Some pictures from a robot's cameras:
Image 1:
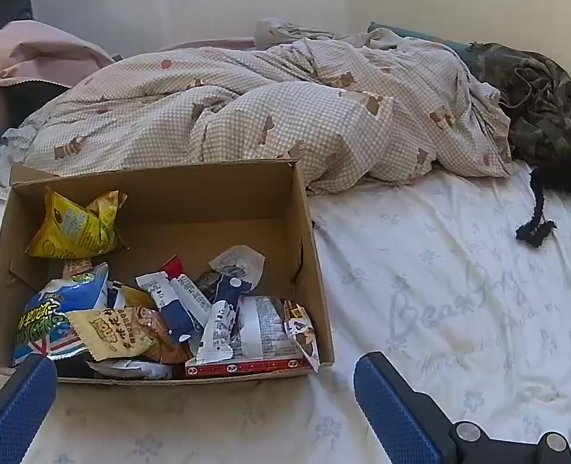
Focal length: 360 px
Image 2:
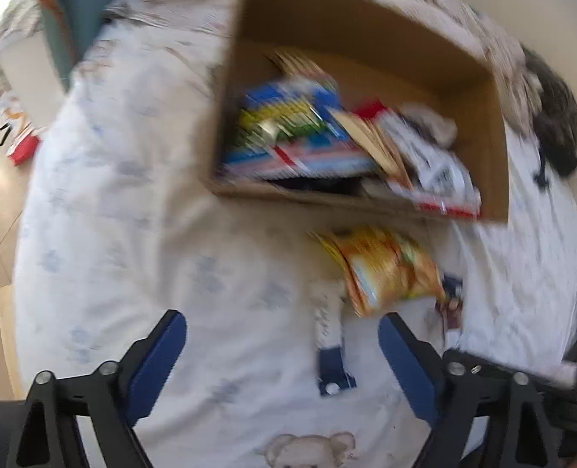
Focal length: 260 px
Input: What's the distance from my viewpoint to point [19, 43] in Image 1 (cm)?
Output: 69.8 centimeters
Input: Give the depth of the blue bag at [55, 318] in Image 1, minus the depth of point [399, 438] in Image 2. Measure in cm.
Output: 7.2 centimeters
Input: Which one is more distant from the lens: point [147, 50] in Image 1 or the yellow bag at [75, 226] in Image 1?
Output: Point [147, 50] in Image 1
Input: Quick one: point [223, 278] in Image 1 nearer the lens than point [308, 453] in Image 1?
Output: No
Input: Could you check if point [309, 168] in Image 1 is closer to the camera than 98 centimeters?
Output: Yes
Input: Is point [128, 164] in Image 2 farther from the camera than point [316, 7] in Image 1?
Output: No
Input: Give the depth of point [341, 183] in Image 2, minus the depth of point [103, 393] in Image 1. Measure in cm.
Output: -11.1 centimeters
